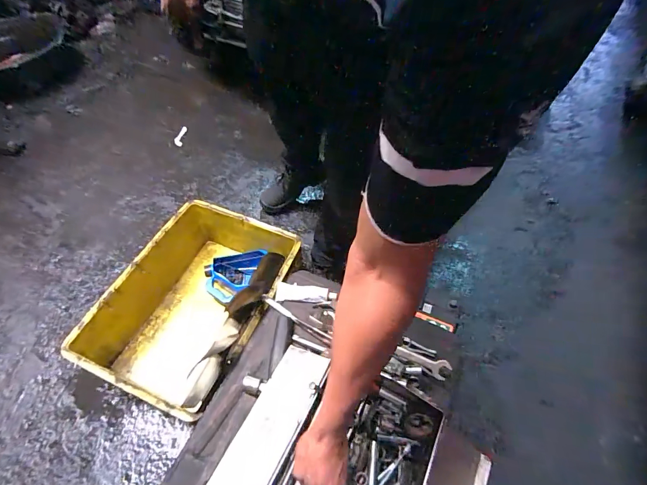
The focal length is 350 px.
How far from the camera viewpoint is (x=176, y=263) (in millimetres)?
1126

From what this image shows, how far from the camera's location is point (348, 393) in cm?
41.0

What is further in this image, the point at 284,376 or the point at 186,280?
the point at 186,280

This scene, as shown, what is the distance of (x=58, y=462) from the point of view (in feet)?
2.955

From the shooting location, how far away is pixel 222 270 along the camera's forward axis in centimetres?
117.8

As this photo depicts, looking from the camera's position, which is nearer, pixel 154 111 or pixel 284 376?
pixel 284 376

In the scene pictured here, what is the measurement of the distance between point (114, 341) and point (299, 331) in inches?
24.71

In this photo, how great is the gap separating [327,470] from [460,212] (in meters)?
0.382

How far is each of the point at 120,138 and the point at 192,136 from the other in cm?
39.0

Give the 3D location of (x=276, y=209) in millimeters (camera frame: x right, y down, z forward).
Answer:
(-177, -126, 1327)

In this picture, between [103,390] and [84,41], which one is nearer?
[103,390]

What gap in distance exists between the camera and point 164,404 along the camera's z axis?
2.570ft

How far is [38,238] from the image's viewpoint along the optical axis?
1.298 meters

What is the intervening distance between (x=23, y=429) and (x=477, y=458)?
1133 millimetres

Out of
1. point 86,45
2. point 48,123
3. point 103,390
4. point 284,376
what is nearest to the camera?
point 284,376

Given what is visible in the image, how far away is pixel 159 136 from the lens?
1720mm

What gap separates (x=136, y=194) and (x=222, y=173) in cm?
36.2

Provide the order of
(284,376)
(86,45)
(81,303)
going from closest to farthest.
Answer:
(284,376) → (81,303) → (86,45)

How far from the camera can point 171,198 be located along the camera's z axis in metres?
1.408

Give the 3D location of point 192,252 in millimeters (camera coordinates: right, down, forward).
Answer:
(-445, 33, 1180)

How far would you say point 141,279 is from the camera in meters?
1.025

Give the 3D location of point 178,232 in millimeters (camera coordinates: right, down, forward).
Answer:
(-459, -32, 1103)

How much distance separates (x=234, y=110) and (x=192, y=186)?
0.480 m
